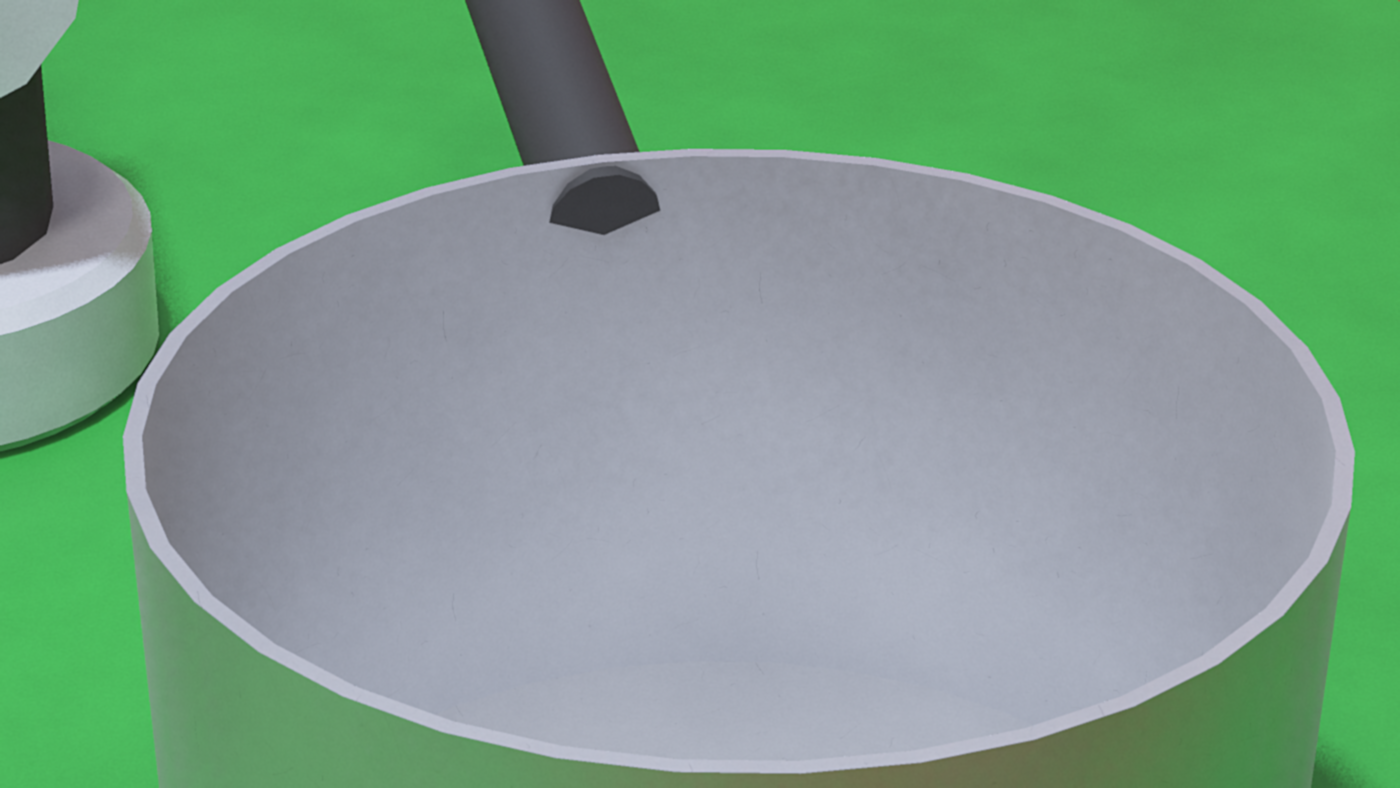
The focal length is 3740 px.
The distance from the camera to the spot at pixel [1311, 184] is 94.7 cm.
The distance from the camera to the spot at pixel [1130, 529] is 69.4 cm.
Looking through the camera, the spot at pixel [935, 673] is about 74.0 cm away.
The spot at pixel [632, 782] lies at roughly 52.9 cm from the camera.
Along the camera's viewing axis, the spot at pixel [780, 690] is 74.1 cm out.
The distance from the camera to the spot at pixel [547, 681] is 74.3 cm.
